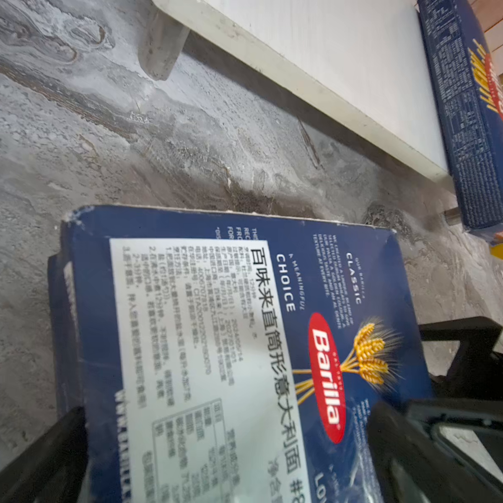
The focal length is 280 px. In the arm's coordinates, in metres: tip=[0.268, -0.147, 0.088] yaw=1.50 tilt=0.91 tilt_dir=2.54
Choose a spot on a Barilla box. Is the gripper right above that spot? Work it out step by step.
Barilla box: at (492, 189)
Where the gripper would land: (230, 416)
Offset right in the image: about 0.256 m
Offset up in the image: about 0.142 m
Image right, in the arm's axes = (cos(yaw), sin(yaw)) = (cos(1.50), sin(1.50)) = (0.071, 0.997)
Image up, in the arm's axes = (-sin(yaw), cos(yaw)) = (-0.997, 0.071)
Move = offset right * image right + offset up * image up = 0.256 * (0.071, 0.997) + 0.142 * (-0.997, 0.071) = (-0.123, 0.265) m
Goal = tip + move = (0.268, -0.147) + (-0.123, 0.265) = (0.145, 0.118) m
Distance to move = sqrt((-0.123)^2 + 0.265^2) = 0.292 m
Lined up (within 0.02 m)? 0.292 >= 0.02, so no
